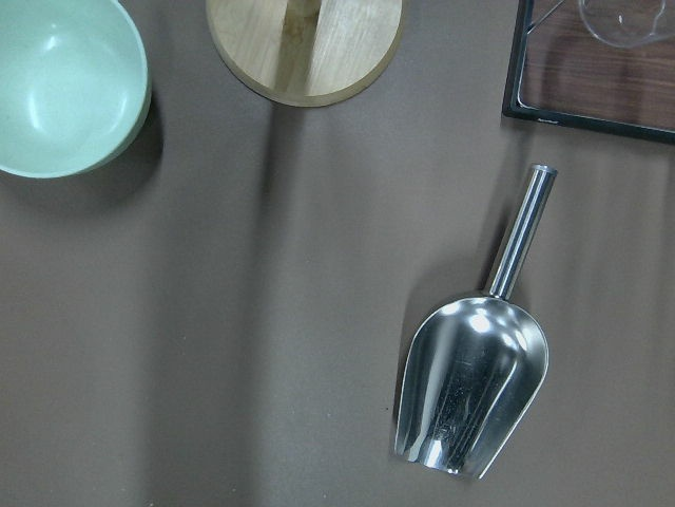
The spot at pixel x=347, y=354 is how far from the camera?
380 mm.
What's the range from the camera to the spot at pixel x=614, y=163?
384 mm.
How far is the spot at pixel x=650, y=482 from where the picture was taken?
391 mm.
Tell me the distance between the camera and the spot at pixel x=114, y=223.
372 mm.
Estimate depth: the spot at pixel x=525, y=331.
342 mm.
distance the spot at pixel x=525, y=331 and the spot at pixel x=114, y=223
313 mm.
